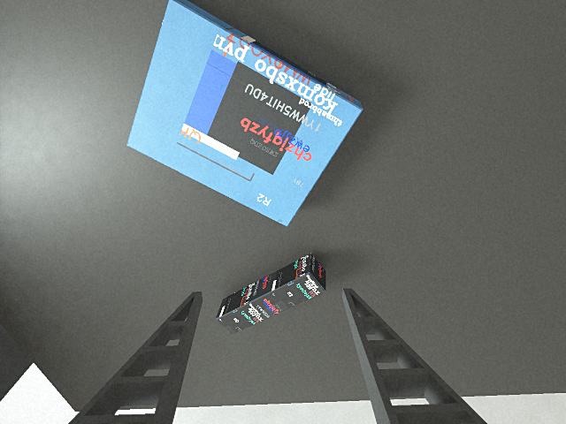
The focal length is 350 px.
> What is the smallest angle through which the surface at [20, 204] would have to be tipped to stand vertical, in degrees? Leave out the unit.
90
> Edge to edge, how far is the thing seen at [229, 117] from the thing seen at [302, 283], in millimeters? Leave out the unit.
43
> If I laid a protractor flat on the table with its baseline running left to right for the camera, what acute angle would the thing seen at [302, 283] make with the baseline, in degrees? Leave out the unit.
37
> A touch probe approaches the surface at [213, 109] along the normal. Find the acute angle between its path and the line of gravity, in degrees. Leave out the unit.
0
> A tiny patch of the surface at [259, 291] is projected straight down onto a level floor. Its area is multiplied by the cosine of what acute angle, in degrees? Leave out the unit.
90
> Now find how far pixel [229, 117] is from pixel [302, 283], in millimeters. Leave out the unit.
140
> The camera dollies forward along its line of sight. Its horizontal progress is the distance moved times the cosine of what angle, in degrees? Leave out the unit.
60
